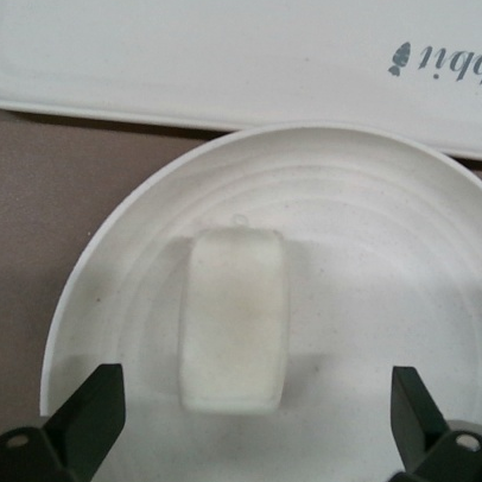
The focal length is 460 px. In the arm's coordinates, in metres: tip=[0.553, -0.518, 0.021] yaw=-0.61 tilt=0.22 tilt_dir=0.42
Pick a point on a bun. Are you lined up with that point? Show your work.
Bun: pixel (236, 318)
Spot straight below the gripper: (257, 393)
Gap right in the picture: about -0.007 m
Gap up in the picture: about 0.028 m
Picture right, in the arm's axes = (cos(yaw), sin(yaw)) = (cos(-0.61), sin(-0.61)) = (0.820, -0.573)
Picture up, in the arm's axes = (-sin(yaw), cos(yaw)) = (0.573, 0.820)
Move = gap right * picture right + gap up * picture up = -0.007 * (0.820, -0.573) + 0.028 * (0.573, 0.820) = (0.010, 0.027) m
Target = tip + move = (0.553, -0.518) + (0.010, 0.027) = (0.563, -0.491) m
Distance to move = sqrt(0.010^2 + 0.027^2) = 0.029 m
Lined up (within 0.02 m)? 0.029 >= 0.02, so no
